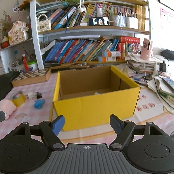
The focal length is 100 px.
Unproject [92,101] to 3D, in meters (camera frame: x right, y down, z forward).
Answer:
(0.014, 0.034, 0.238)

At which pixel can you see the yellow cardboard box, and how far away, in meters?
(95, 108), 0.250 meters

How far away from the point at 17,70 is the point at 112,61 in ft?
2.863

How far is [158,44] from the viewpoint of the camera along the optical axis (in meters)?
0.981

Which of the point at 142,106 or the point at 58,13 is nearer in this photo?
the point at 142,106

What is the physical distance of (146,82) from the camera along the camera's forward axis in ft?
1.652

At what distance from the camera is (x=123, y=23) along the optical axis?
608 mm

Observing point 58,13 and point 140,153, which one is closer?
point 140,153

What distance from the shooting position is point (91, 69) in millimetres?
419

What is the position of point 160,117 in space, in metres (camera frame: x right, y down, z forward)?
(0.268, 0.107, 0.281)

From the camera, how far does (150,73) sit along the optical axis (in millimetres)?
598

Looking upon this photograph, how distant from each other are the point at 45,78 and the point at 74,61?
299 millimetres

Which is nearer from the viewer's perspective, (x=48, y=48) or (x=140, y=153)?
(x=140, y=153)

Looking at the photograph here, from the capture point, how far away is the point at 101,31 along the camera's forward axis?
77.3 centimetres

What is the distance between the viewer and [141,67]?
60.2 cm

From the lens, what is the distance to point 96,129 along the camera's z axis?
0.277m

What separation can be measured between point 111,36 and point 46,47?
1.829ft

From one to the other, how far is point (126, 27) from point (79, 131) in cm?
77.1
